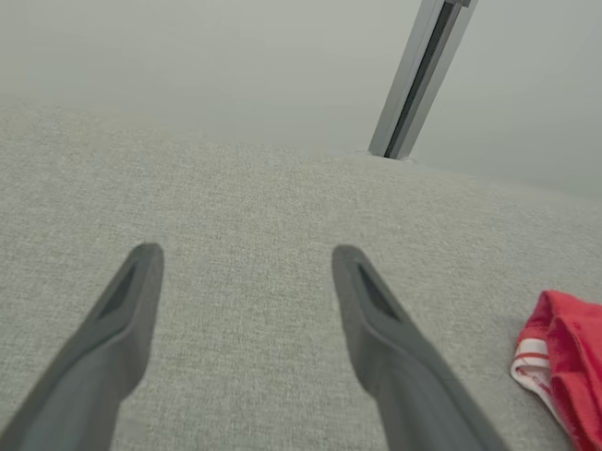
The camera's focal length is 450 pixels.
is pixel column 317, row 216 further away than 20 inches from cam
No.
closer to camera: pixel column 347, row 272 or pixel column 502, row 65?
Pixel column 347, row 272 is the nearer one.
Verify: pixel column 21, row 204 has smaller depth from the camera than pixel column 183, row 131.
Yes.
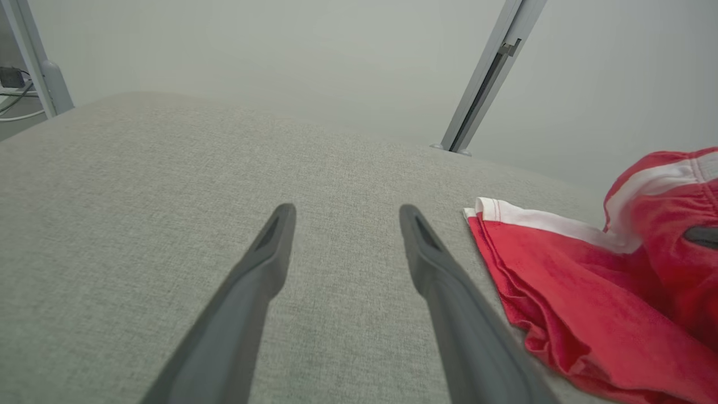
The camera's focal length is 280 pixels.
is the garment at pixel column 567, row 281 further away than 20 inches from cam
No.
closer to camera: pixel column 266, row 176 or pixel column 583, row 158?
Pixel column 266, row 176 is the nearer one.
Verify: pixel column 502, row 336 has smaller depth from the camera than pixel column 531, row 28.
Yes.
